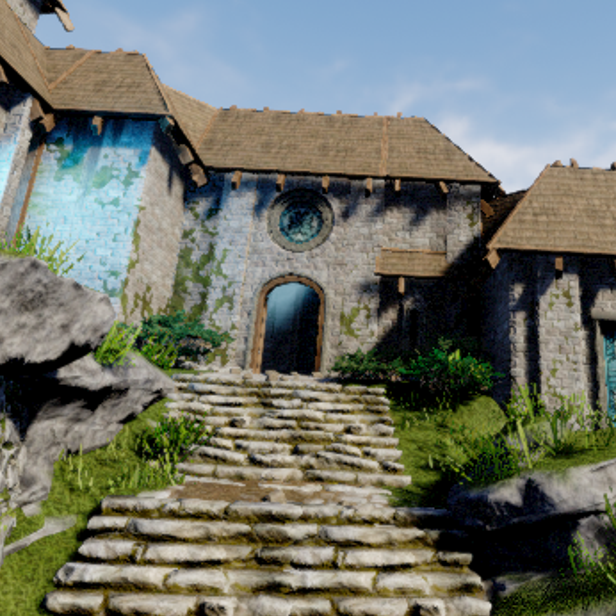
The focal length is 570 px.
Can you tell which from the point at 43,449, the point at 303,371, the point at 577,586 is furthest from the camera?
the point at 303,371

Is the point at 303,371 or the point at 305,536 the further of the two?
the point at 303,371

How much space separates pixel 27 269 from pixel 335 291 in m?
11.0

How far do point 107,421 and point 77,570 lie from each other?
2.89 meters

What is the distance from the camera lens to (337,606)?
6843 millimetres

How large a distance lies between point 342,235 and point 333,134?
155 inches

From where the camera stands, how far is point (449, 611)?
6.86m

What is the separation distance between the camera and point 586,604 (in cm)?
636

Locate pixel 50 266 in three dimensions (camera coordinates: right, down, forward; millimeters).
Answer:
(-2877, -540, 6856)

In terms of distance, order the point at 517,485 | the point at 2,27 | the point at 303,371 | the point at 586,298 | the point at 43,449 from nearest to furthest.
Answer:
the point at 517,485 → the point at 43,449 → the point at 586,298 → the point at 2,27 → the point at 303,371

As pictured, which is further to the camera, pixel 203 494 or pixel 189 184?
pixel 189 184

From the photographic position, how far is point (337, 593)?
7.11 metres

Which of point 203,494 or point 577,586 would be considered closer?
point 577,586

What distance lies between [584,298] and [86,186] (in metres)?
12.4

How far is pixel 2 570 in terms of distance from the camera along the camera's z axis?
6.97 meters

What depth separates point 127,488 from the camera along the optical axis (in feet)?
29.1

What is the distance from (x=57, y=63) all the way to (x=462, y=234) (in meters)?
12.7

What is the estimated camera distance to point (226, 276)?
16.7 metres

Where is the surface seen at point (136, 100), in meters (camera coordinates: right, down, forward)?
(-4.38, -5.47, 14.81)

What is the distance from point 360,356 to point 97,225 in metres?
7.31

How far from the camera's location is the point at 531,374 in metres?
12.5

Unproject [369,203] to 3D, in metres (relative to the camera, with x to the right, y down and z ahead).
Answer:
(1.90, -3.20, 16.67)

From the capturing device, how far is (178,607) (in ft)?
21.9
